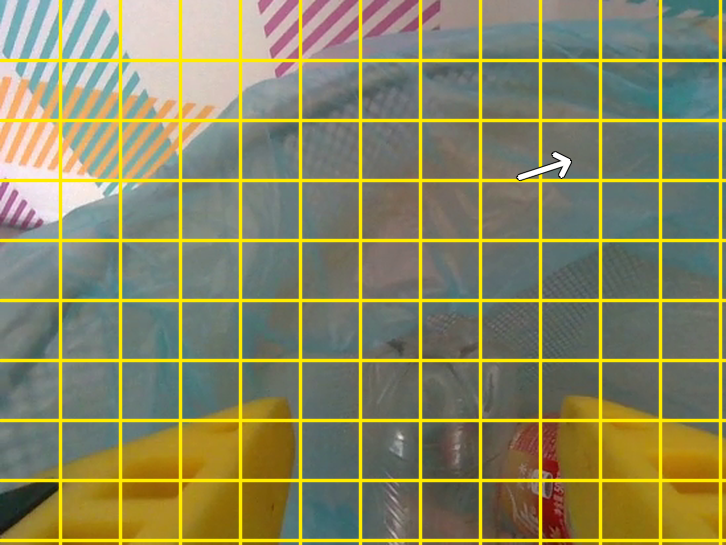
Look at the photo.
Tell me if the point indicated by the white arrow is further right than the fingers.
yep

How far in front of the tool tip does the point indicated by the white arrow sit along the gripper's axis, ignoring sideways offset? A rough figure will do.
6 centimeters

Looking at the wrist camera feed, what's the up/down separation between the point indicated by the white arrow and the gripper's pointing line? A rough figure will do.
up: 3 centimeters

